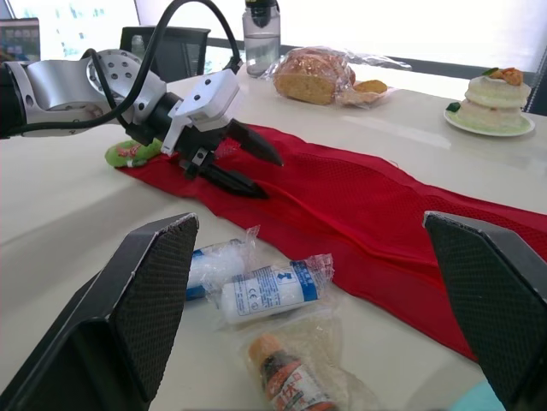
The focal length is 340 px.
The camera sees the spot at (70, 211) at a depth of 0.359 metres.
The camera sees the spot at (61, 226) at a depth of 0.340 metres.
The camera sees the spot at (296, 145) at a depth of 0.432 metres.
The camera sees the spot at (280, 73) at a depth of 0.609 metres.
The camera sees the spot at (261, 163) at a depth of 0.393 metres.
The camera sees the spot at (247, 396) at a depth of 0.195 metres.
